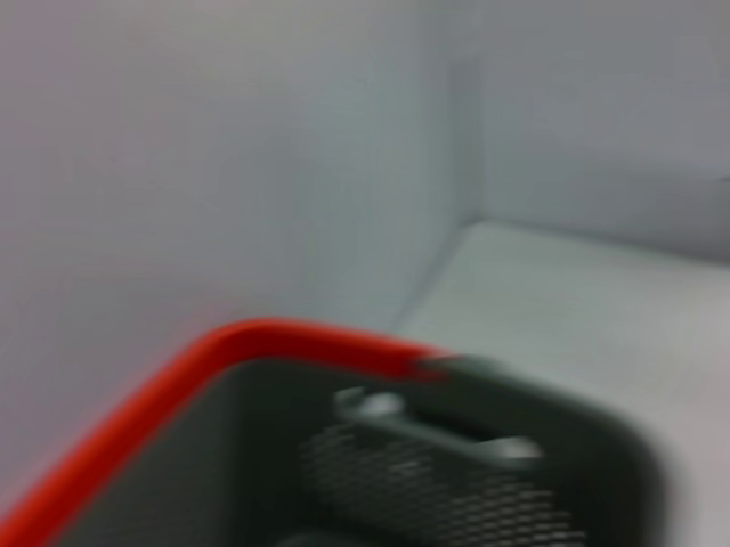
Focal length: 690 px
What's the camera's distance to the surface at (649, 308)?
28.2 inches
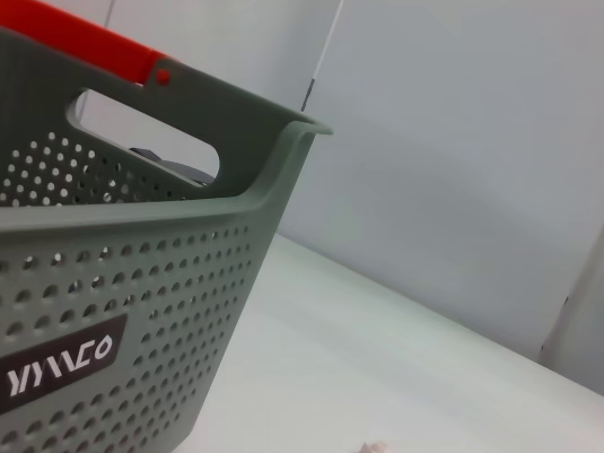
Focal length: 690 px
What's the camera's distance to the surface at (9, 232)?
6.7 inches
